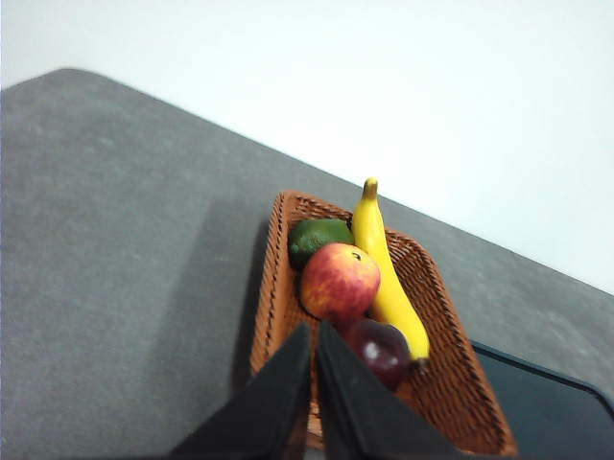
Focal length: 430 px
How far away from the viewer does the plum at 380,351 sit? 311 millimetres.
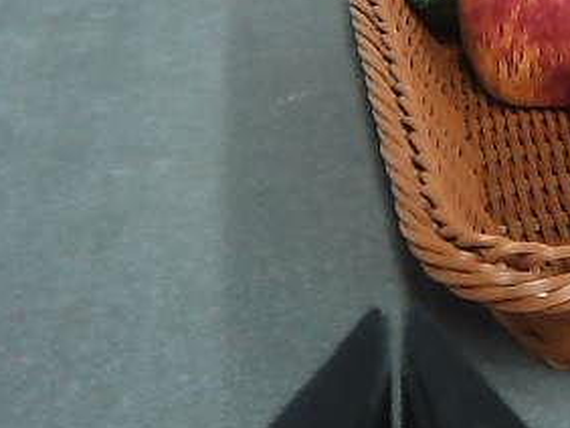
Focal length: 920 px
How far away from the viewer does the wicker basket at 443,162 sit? 264 millimetres.
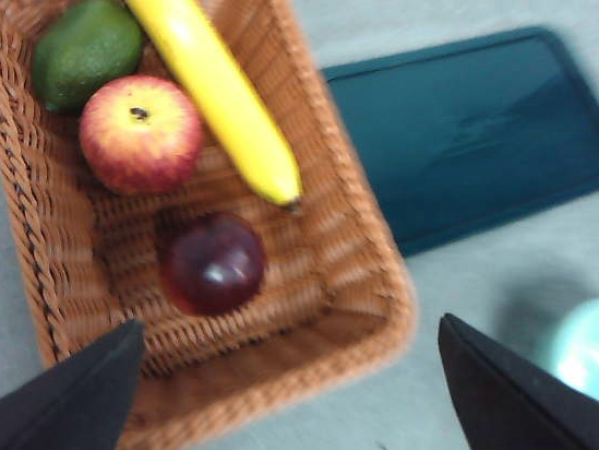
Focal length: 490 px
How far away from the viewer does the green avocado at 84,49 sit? 288 millimetres.
